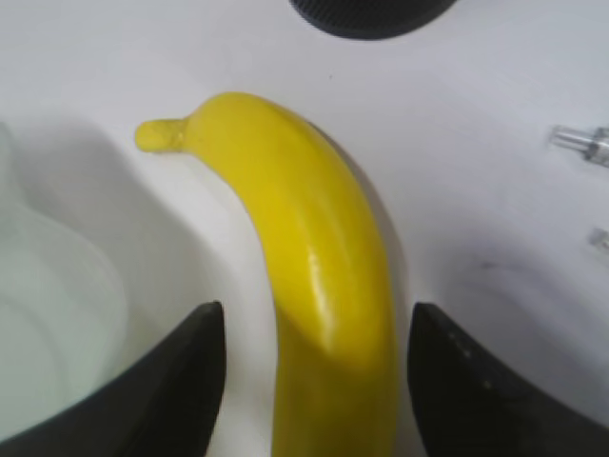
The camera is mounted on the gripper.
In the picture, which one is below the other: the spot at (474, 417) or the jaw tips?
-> In the picture, the spot at (474, 417) is below the jaw tips.
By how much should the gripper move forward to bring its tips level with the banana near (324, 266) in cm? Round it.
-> 1 centimeter.
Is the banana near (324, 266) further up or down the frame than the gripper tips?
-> In the frame, the banana near (324, 266) appears further up.
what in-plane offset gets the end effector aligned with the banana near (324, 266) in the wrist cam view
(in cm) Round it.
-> 0 centimeters right, then 2 centimeters up.
